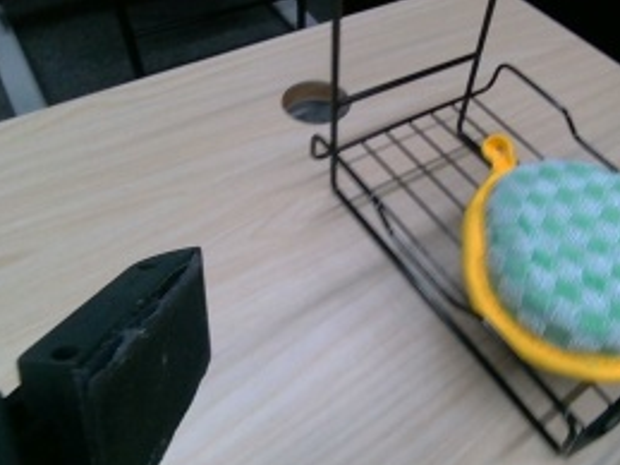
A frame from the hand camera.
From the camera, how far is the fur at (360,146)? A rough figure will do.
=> Not in frame
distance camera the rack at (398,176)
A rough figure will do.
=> 0.33 m
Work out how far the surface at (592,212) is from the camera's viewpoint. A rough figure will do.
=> 0.24 m
